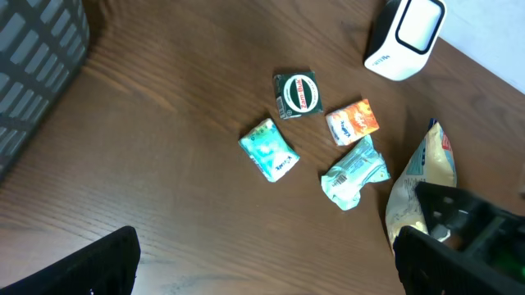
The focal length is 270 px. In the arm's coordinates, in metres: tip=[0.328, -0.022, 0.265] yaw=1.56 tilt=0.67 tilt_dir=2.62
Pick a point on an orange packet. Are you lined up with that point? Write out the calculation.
Orange packet: pixel (353, 123)
Where the gripper would land if lowered vertically: (188, 196)
Offset right in the image: about 0.239 m
Offset up in the image: about 0.111 m
Image right, in the arm's axes = (cos(yaw), sin(yaw)) = (cos(1.56), sin(1.56)) = (0.011, 1.000)
Image up, in the arm's axes = (-sin(yaw), cos(yaw)) = (-1.000, 0.011)
Move = offset right * image right + offset up * image up = 0.239 * (0.011, 1.000) + 0.111 * (-1.000, 0.011) = (-0.108, 0.240) m
New position = tip + move = (0.328, -0.022) + (-0.108, 0.240) = (0.220, 0.218) m
Distance to move = sqrt((-0.108)^2 + 0.240^2) = 0.263 m
Lined up (within 0.02 m)? 0.263 >= 0.02, so no
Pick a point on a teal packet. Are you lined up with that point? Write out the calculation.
Teal packet: pixel (267, 148)
Where the gripper would land if lowered vertically: (188, 196)
Offset right in the image: about 0.096 m
Offset up in the image: about 0.064 m
Image right, in the arm's axes = (cos(yaw), sin(yaw)) = (cos(1.56), sin(1.56)) = (0.011, 1.000)
Image up, in the arm's axes = (-sin(yaw), cos(yaw)) = (-1.000, 0.011)
Move = offset right * image right + offset up * image up = 0.096 * (0.011, 1.000) + 0.064 * (-1.000, 0.011) = (-0.063, 0.097) m
New position = tip + move = (0.328, -0.022) + (-0.063, 0.097) = (0.265, 0.075) m
Distance to move = sqrt((-0.063)^2 + 0.097^2) = 0.116 m
Lined up (within 0.02 m)? 0.116 >= 0.02, so no
